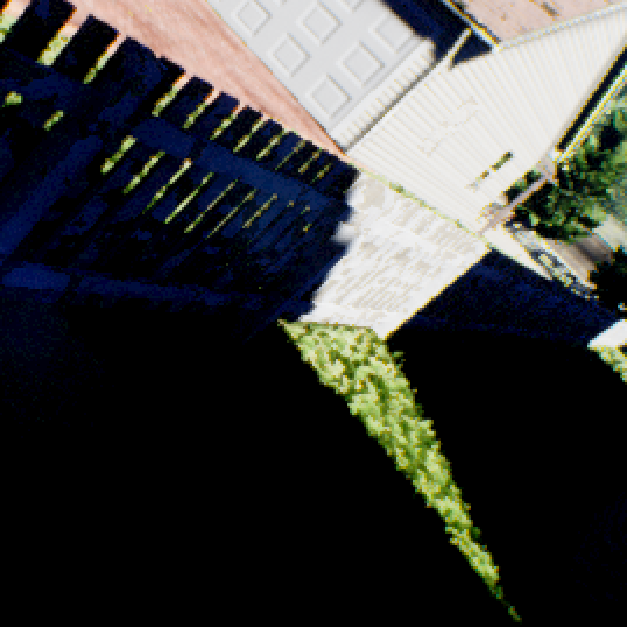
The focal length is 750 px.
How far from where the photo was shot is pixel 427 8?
1549 centimetres

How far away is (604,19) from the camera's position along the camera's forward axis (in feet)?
60.7

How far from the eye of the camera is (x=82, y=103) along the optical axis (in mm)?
2263

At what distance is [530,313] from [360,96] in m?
5.88

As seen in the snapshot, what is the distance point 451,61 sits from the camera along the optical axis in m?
15.3

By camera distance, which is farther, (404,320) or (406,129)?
(406,129)

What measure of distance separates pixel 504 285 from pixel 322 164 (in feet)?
20.5

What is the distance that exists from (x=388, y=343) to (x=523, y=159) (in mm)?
17339

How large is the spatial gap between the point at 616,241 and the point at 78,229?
73.3 m

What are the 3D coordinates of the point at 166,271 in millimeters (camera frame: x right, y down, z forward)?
(-749, -216, 3711)

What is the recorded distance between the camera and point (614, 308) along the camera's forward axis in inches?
2029

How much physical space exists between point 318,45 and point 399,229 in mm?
12316

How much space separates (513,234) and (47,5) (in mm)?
52971

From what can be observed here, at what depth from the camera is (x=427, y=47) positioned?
1547 centimetres

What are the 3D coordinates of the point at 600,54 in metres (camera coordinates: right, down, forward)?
(7.02, -6.60, 20.22)

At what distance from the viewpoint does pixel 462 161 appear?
67.0 feet

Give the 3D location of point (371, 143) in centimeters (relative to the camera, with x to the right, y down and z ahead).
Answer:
(114, -361, 1602)

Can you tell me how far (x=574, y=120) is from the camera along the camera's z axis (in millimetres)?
23300

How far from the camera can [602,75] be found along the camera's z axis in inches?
854
